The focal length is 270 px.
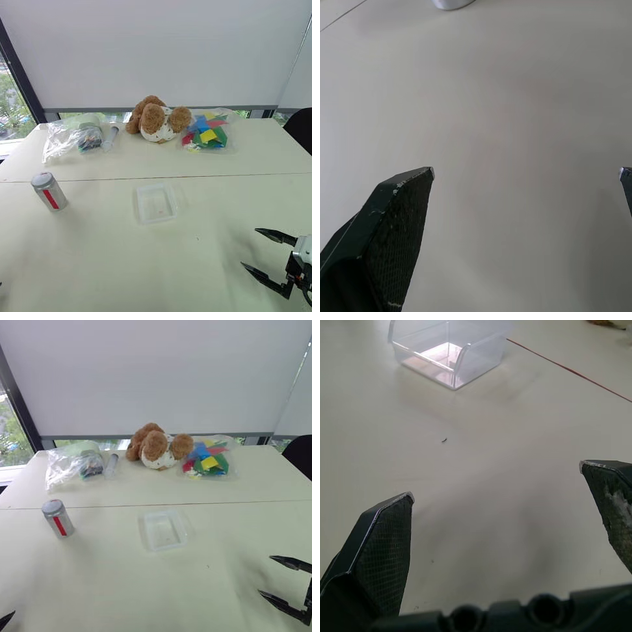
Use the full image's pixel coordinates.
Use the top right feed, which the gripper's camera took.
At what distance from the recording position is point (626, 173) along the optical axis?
96 millimetres

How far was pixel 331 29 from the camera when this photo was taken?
294 mm

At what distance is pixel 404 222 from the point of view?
76mm

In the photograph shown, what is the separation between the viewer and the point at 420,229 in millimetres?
89

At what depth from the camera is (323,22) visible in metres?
0.304

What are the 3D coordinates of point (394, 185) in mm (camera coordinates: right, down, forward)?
(-22, 8, 76)

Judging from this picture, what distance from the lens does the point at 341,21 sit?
296 millimetres

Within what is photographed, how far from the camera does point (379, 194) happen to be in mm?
73

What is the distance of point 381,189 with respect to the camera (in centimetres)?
7.5

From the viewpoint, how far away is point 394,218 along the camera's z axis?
0.070m

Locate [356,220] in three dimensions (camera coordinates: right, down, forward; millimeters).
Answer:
(-28, 15, 66)

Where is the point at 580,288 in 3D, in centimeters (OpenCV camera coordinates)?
(3.7, 4.7, 9.2)

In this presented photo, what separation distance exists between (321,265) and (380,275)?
0.012 m
